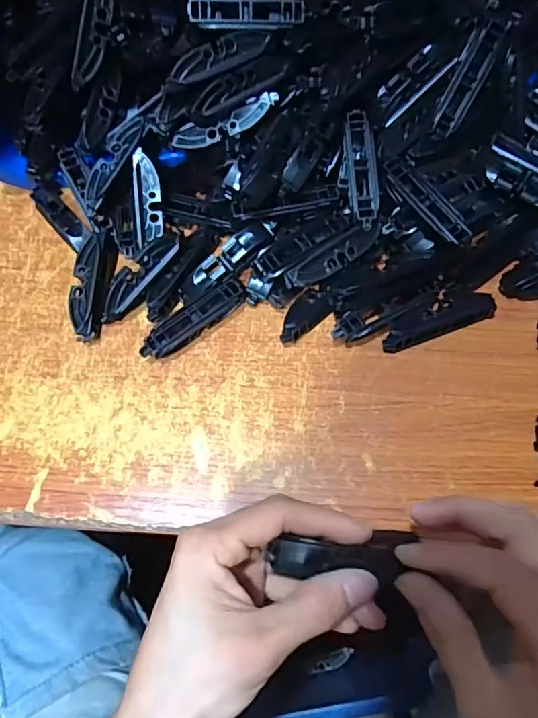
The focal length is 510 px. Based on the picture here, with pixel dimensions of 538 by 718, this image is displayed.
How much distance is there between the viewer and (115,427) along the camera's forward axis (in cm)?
33.0

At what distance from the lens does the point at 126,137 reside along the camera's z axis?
0.357m

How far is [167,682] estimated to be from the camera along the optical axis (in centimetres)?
19.2

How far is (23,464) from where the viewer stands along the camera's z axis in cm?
32.2

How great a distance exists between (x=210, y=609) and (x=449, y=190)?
30.4 cm

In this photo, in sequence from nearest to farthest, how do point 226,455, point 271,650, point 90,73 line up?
1. point 271,650
2. point 226,455
3. point 90,73

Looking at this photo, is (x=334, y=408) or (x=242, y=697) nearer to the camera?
(x=242, y=697)

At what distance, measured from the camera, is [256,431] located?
1.078 feet

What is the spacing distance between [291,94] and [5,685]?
0.521 meters

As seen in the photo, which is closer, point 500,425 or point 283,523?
point 283,523

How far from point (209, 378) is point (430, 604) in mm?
191

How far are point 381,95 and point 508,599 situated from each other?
0.313 meters

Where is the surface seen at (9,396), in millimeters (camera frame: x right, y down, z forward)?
(-172, 25, 338)

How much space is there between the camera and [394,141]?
35.0 cm

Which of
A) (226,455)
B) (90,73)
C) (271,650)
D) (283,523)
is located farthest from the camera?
(90,73)

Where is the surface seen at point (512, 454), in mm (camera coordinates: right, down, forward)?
(153, 60, 321)

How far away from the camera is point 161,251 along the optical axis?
349mm

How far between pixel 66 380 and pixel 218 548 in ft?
0.618

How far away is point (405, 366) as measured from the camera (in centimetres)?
34.1

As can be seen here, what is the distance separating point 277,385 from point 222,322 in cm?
6.1

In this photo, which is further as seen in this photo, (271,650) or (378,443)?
(378,443)

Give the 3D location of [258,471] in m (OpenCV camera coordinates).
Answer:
(-0.007, 0.070, 0.319)

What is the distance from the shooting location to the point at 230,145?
34.7 centimetres
